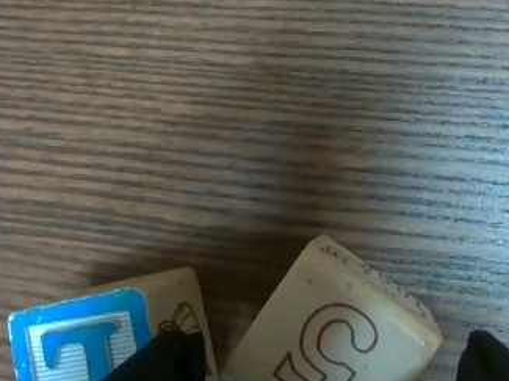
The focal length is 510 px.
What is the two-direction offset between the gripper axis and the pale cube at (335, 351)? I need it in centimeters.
right 0.5 and up 0.4
